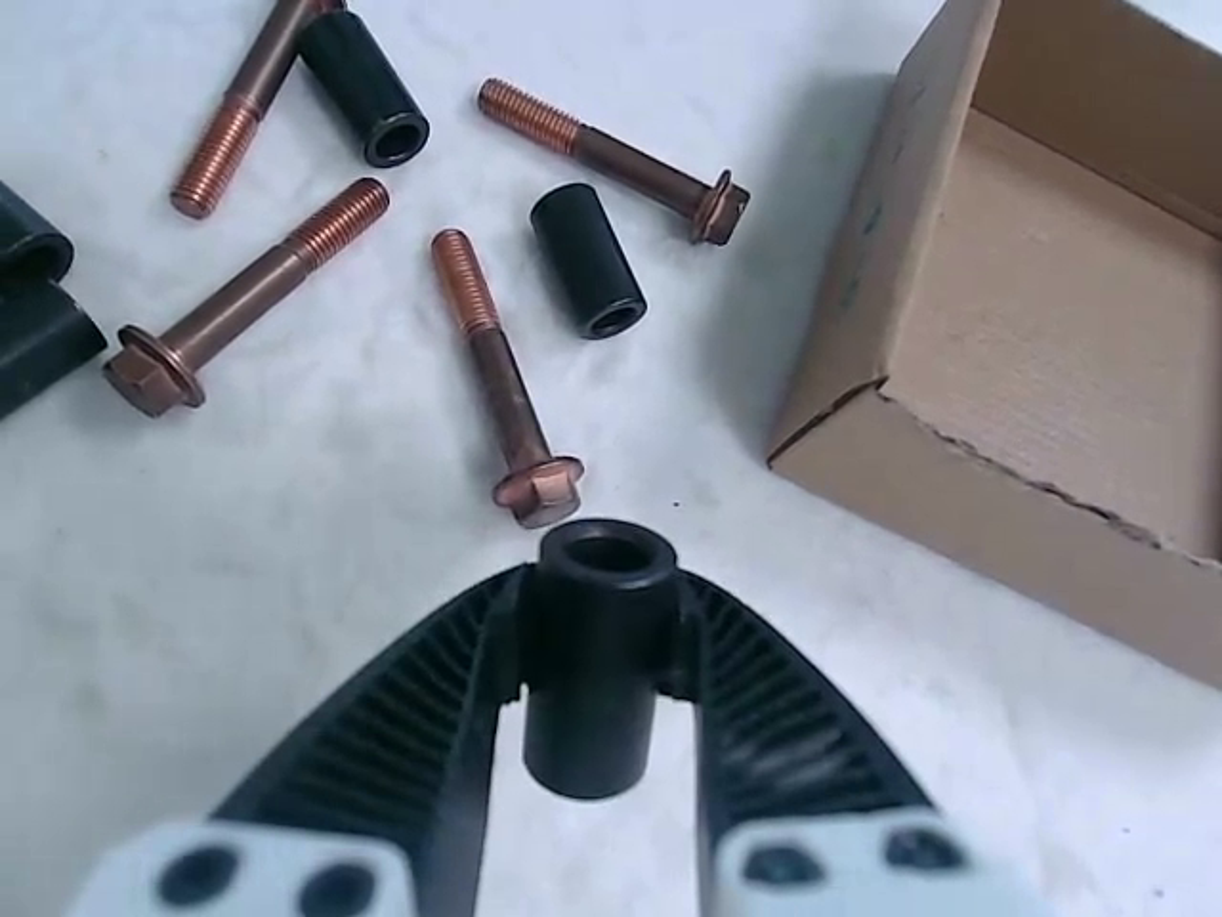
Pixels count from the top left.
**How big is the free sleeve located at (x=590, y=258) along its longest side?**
0.04 m

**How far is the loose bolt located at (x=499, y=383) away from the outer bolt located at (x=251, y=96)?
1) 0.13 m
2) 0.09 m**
2

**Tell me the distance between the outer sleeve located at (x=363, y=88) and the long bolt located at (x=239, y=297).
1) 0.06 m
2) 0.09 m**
1

